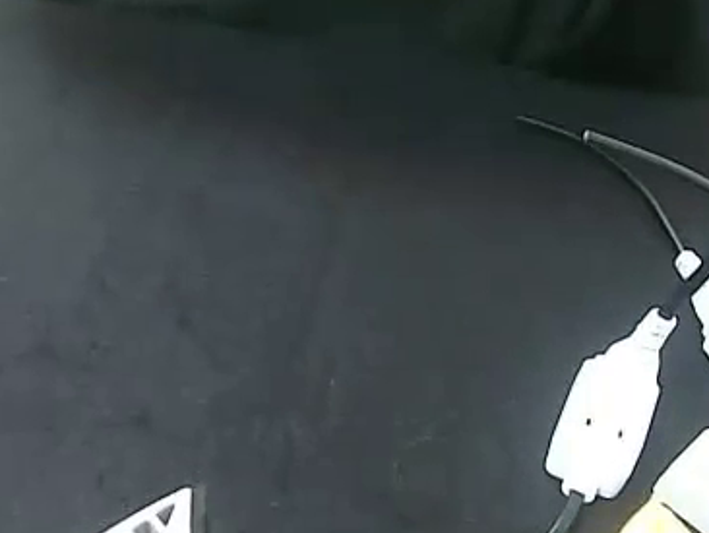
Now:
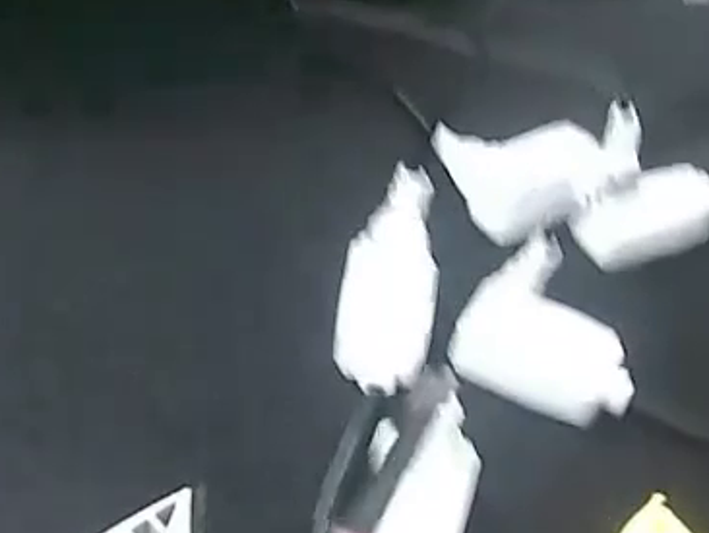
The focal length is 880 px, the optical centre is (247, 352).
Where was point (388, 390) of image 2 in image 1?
[588, 496]
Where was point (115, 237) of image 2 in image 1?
[365, 290]
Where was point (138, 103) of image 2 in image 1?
[408, 163]
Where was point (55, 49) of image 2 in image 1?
[341, 93]
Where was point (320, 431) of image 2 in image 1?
[517, 520]
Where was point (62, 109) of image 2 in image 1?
[339, 155]
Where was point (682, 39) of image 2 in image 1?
out of view
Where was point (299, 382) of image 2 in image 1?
[506, 470]
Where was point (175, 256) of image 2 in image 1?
[415, 321]
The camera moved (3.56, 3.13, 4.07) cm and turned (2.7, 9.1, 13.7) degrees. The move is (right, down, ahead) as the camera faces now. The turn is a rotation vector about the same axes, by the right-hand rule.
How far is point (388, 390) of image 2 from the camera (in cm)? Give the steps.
Same point in image 1: (588, 496)
Lens distortion: small
With the camera's turn undone = (588, 496) rotated by (-2.7, -9.1, -13.7) degrees = (466, 465)
Parallax in x = 466 - 388 = 78 px
Pixels from centre = 466 - 247 = 219 px
Depth = (focal length × move right - pixels from centre × move ahead) / parallax = (880 × 3.56 - 219 × 4.07) / 78 = (3132.8 - 891.33) / 78 = 2241.47 / 78 = 28.7 cm
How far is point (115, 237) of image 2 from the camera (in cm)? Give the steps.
Same point in image 1: (365, 290)
Lens distortion: small
With the camera's turn undone = (365, 290) rotated by (-2.7, -9.1, -13.7) degrees = (213, 322)
Parallax in x = 213 - 115 = 98 px
Pixels from centre = 213 - 247 = -34 px
Depth = (focal length × move right - pixels from centre × move ahead) / parallax = (880 × 3.56 - (-34) × 4.07) / 98 = (3132.8 - (-138.38)) / 98 = 3271.18 / 98 = 33.4 cm
